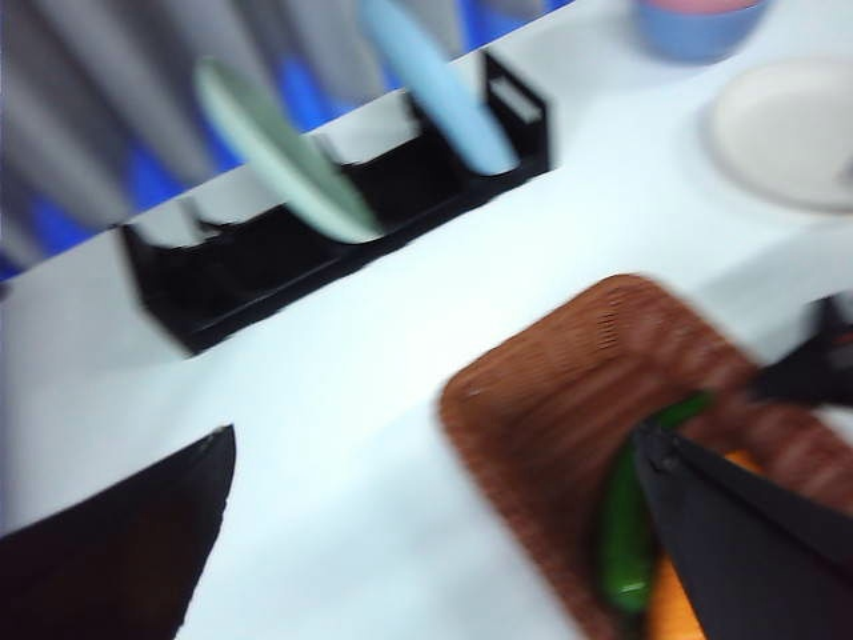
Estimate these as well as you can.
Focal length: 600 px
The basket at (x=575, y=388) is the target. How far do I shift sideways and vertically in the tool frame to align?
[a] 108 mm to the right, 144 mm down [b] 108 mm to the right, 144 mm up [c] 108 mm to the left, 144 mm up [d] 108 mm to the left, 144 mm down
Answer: [a]
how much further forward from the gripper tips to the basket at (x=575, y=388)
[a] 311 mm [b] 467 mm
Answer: [a]
